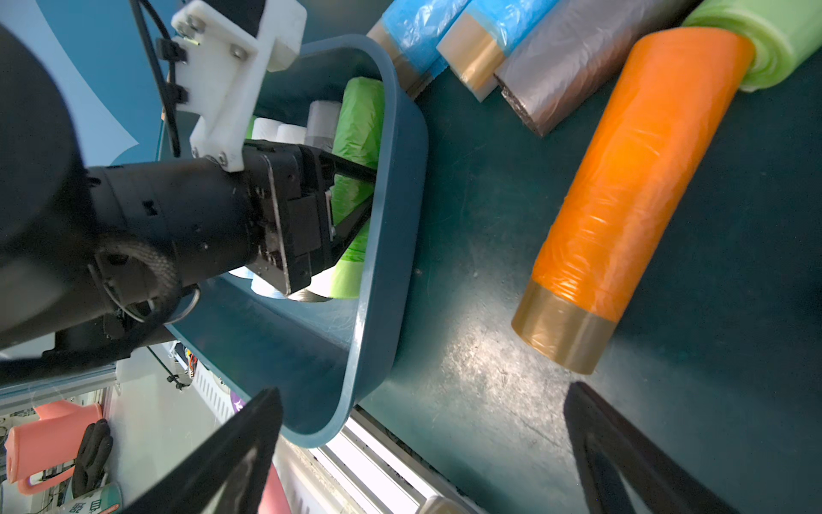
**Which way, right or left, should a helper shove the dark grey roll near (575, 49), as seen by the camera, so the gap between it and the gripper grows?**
Right.

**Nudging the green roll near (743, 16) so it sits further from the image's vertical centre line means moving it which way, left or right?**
Right.

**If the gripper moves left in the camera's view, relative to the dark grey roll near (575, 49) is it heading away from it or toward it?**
Away from it.

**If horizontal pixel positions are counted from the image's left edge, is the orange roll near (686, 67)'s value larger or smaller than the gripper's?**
Larger.

